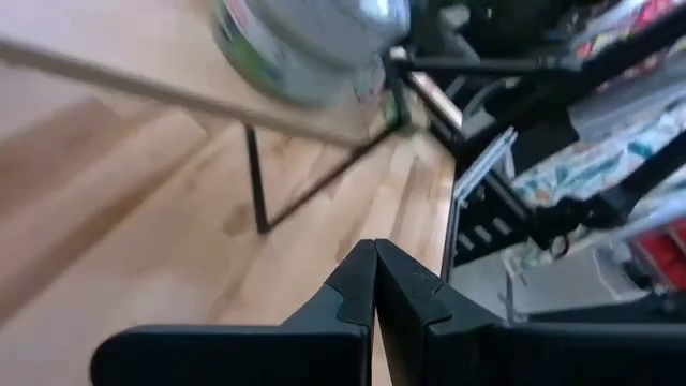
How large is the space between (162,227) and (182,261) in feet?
0.10

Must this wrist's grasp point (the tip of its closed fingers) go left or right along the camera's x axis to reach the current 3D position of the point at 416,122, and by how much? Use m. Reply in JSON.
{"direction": "right", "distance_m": 0.104}

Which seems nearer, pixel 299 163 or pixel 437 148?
pixel 299 163

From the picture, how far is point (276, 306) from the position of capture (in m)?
0.29

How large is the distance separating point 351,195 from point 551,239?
20.39 inches

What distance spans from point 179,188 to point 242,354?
0.923 feet

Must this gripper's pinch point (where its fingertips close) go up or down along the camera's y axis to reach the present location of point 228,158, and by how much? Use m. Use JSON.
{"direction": "up", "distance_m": 0.055}

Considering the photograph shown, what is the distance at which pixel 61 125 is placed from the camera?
24.9 centimetres

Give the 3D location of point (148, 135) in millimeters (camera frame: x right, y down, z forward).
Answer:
(-165, -50, 288)

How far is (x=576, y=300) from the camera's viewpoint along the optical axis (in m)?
2.27

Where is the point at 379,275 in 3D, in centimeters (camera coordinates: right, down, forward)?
(0.8, 1.9, 8.5)

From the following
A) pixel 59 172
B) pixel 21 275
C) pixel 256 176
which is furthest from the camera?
pixel 256 176

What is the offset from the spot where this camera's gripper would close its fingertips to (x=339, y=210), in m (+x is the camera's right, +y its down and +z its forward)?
(-0.017, -0.002, 0.286)

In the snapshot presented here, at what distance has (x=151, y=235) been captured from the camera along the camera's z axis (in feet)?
0.84

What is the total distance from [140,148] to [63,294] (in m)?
0.12

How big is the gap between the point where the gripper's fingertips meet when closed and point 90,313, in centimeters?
20.3

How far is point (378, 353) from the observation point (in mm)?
338

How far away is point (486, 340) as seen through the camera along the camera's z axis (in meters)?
0.04

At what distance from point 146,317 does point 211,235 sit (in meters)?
0.08

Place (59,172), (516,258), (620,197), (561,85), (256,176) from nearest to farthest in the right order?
(59,172) < (256,176) < (561,85) < (620,197) < (516,258)

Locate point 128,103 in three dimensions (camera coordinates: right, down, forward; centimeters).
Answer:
(-18.3, -7.8, 29.0)

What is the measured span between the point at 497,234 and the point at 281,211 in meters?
0.54

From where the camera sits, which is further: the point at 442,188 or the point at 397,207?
the point at 442,188

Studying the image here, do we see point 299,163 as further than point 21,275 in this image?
Yes

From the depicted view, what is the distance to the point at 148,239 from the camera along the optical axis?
252 mm

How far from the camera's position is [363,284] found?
0.239ft

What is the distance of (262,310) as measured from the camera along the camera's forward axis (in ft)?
0.93
